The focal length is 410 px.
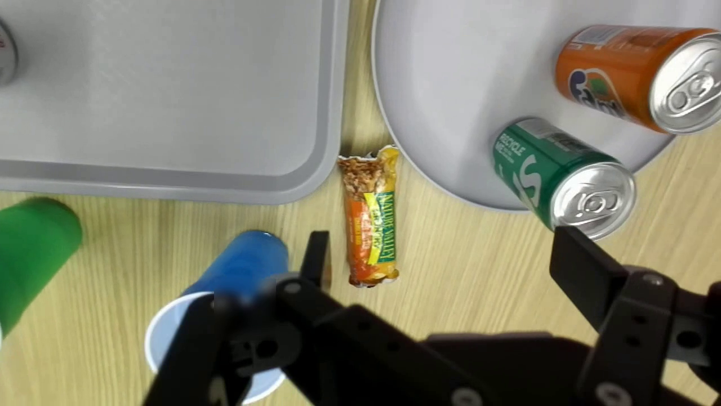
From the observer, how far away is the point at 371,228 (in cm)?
33.7

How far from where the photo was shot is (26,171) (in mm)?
320

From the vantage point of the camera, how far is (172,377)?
8.1 centimetres

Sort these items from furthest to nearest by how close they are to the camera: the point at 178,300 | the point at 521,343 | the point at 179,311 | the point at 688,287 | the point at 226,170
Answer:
1. the point at 688,287
2. the point at 226,170
3. the point at 179,311
4. the point at 178,300
5. the point at 521,343

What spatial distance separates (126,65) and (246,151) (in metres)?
0.104

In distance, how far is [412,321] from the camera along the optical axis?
41.3 centimetres

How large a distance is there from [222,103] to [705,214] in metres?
0.437

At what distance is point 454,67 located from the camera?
31.3cm

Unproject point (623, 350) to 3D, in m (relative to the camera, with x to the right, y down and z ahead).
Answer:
(0.050, 0.029, 0.079)

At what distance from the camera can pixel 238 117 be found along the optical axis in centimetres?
32.0

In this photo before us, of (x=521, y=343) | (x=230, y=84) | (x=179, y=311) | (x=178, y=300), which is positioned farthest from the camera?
(x=230, y=84)

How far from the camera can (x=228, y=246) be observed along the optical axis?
349mm

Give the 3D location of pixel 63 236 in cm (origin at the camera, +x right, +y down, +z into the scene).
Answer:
(-24.1, 3.1, 32.9)

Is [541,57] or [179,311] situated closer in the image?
[179,311]

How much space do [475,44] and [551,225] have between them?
0.145 m

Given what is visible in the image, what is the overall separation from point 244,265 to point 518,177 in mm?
205

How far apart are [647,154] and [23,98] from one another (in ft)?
1.613

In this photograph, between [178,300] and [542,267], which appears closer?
[178,300]

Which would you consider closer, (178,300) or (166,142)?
(178,300)

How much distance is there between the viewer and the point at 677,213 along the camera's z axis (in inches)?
14.87

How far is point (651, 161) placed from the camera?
0.338m

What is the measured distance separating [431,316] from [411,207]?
0.123m

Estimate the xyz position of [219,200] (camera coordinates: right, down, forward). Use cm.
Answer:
(-11.7, 0.2, 33.2)
